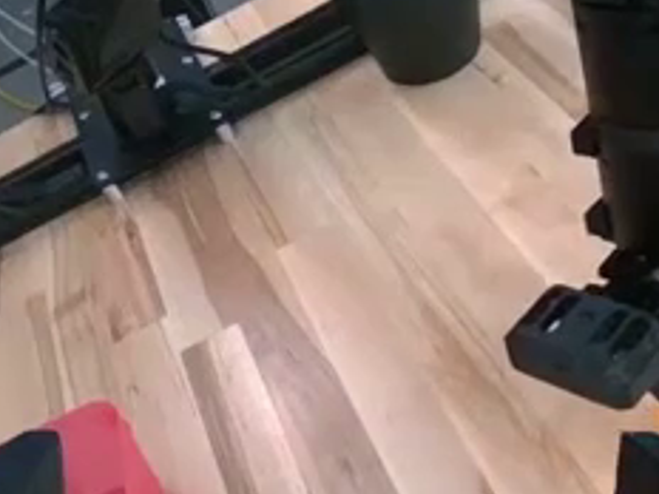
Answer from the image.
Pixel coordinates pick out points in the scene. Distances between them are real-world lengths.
the spot at 274,313 distance from the spot at 251,242	0.08m.
further back: the spot at 293,330 or the spot at 171,89	The spot at 171,89.
the spot at 614,157 depth estimate	0.35m.
distance from camera to the spot at 251,242	0.67m.
measured distance the spot at 171,89 to the spot at 293,330	0.28m.
the spot at 274,313 range from camera	0.61m.
viewer distance to the spot at 220,194	0.73m.
